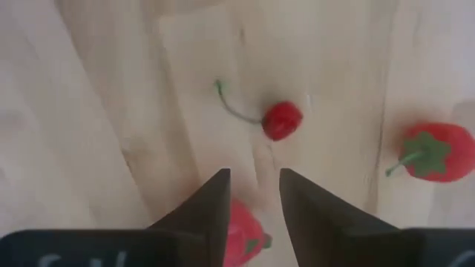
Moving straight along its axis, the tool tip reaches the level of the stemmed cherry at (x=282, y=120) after 4 centimeters.
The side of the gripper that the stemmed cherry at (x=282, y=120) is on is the right.
